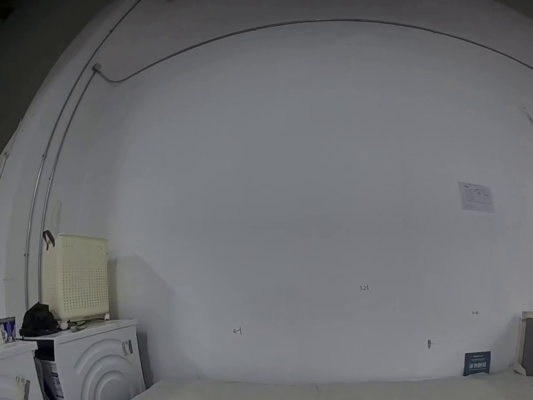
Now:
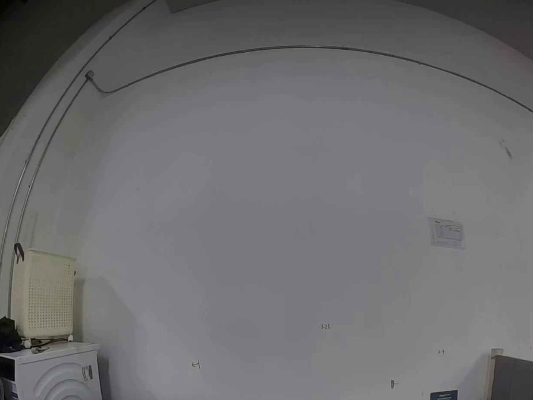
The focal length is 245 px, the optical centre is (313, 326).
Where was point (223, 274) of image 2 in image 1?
[260, 241]
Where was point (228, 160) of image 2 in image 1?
[256, 132]
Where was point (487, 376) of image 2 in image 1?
[518, 339]
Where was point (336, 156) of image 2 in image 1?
[363, 124]
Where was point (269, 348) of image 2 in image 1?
[310, 310]
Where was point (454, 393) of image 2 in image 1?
[487, 354]
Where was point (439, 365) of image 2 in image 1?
[472, 326]
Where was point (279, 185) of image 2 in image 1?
[309, 153]
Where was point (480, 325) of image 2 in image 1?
[511, 288]
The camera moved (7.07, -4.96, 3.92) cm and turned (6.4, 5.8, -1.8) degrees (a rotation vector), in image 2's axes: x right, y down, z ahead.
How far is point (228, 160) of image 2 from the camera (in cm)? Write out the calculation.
Same point in image 1: (256, 132)
Lens distortion: too large to triangulate
Depth ~ 111.3 cm
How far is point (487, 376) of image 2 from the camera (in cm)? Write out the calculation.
Same point in image 1: (518, 339)
Lens distortion: too large to triangulate
Depth ~ 114.4 cm
